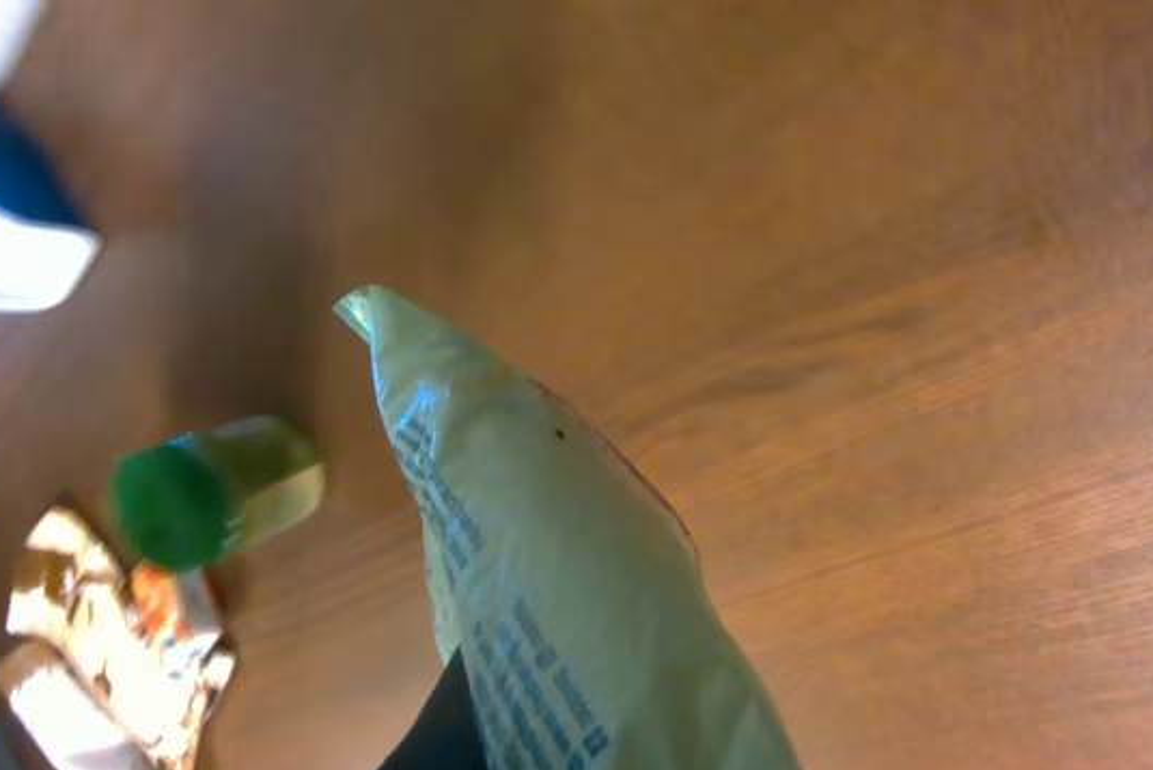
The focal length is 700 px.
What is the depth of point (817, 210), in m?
0.244
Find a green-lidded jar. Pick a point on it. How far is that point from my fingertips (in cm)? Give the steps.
Where the fingertips would meet: at (582, 643), depth ≈ 9.5 cm
Green-lidded jar: at (214, 488), depth ≈ 34.9 cm
Ahead = object depth − fingertip depth = 34.9 − 9.5 = 25.4 cm
Right of the fingertips ≈ -18.6 cm
Down from the fingertips ≈ 1.7 cm
Straight-line distance = √(ahead² + right² + down²) = √(25.4² + (-18.6)² + 1.7²) = 31.5 cm
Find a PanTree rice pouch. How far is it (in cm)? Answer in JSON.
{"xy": [636, 710], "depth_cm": 6.3}
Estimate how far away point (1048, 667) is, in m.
0.241
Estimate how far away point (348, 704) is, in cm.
43.5
